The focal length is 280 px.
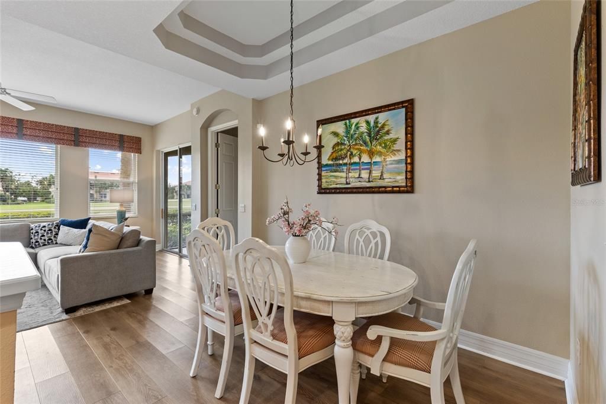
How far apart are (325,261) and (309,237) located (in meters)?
0.84

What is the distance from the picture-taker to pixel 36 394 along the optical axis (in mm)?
1731

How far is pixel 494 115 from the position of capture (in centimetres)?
215

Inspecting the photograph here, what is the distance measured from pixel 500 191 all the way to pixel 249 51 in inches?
113

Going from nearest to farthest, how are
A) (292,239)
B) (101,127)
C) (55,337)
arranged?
(292,239) < (55,337) < (101,127)

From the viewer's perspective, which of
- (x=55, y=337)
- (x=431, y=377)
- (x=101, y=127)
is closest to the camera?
(x=431, y=377)

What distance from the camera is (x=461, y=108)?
229 cm

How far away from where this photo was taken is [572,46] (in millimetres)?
1808

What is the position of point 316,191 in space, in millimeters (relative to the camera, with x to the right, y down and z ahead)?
(160, -124, 3311)

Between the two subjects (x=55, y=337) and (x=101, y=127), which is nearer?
(x=55, y=337)

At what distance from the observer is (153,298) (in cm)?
336

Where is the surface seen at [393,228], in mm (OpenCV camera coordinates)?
(885, 257, 2688)

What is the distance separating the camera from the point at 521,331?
80.8 inches

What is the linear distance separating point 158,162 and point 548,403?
7.01 metres

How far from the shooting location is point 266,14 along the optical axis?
2.58m

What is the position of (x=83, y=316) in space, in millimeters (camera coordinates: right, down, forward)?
(-2276, 1186, 2855)

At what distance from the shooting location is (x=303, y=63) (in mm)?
2926

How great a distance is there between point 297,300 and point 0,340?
1.08 m

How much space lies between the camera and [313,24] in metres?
2.64

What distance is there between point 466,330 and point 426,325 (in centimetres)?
96

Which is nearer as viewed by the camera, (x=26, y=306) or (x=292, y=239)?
(x=292, y=239)

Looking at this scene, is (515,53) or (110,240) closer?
(515,53)

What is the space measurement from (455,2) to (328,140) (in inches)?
63.0
